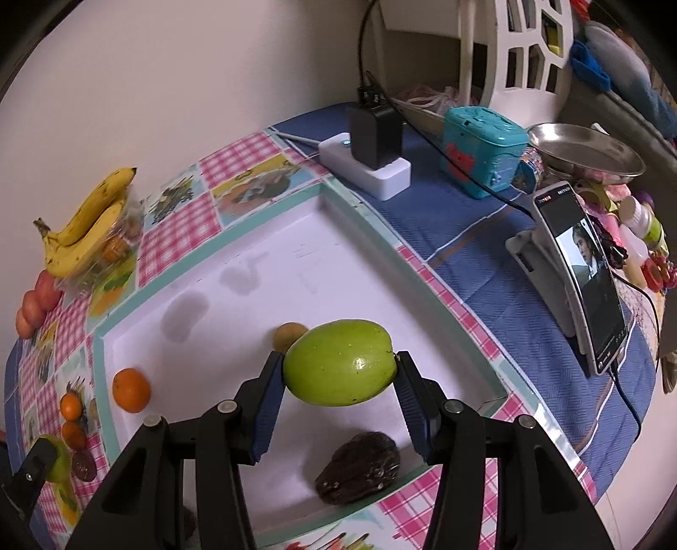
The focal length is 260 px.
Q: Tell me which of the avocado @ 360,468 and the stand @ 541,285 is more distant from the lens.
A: The stand.
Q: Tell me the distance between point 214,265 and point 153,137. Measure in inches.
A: 12.4 in.
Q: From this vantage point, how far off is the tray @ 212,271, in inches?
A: 9.1 in.
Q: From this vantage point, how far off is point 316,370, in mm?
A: 98 mm.
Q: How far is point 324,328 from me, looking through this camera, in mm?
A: 109 mm.
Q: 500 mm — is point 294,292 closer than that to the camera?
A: Yes.
